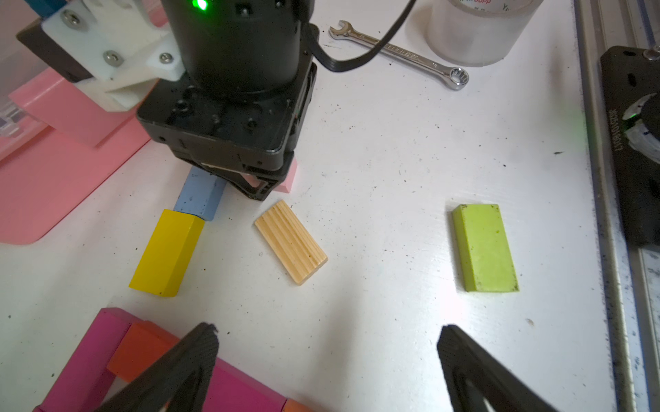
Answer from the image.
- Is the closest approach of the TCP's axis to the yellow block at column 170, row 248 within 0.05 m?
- No.
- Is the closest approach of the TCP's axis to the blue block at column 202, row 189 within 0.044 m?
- No.
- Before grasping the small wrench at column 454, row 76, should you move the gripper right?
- Yes.
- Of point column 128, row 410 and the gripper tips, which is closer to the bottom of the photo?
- Point column 128, row 410 is closer to the bottom edge than the gripper tips.
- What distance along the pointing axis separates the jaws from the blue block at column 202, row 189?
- Around 11.8 cm to go.
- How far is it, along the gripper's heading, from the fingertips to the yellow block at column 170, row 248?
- 8.4 cm from the fingertips.
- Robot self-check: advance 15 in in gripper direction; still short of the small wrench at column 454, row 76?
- No.
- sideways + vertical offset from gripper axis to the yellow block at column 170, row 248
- Go 12.4 cm to the left and 2.2 cm down.
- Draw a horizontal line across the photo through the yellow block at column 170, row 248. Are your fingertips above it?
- No.
